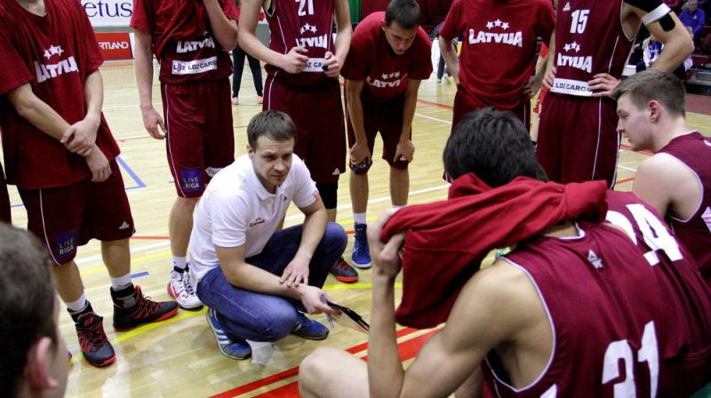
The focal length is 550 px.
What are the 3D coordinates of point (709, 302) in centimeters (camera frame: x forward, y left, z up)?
(142, -92, -27)

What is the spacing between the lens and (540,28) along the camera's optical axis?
338 centimetres

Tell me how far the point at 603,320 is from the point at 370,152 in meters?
2.72

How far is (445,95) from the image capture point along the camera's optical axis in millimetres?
11297

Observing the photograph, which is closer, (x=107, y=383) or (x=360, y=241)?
(x=107, y=383)

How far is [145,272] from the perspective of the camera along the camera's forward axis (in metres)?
3.64

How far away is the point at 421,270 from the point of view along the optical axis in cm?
128

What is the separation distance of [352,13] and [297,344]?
16042mm

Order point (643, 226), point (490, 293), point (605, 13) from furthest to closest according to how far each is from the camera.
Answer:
point (605, 13) > point (643, 226) > point (490, 293)

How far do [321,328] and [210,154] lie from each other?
1255 millimetres

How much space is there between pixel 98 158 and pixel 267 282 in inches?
37.5

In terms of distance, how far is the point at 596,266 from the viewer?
1264 millimetres

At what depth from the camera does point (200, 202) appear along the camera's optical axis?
8.95 ft

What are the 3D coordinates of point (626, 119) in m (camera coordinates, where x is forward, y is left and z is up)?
(2.27, -1.12, 0.33)

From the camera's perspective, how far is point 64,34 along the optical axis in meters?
2.37

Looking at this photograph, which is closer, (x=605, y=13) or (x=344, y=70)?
(x=605, y=13)

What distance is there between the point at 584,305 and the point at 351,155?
2621mm

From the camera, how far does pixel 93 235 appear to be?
2.73 m

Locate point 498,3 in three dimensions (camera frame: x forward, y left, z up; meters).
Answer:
(3.37, -0.88, 1.21)

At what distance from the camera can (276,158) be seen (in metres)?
2.52

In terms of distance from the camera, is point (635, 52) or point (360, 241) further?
point (635, 52)

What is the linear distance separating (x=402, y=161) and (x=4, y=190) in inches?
93.6

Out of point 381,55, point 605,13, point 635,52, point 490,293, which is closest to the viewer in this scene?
point 490,293
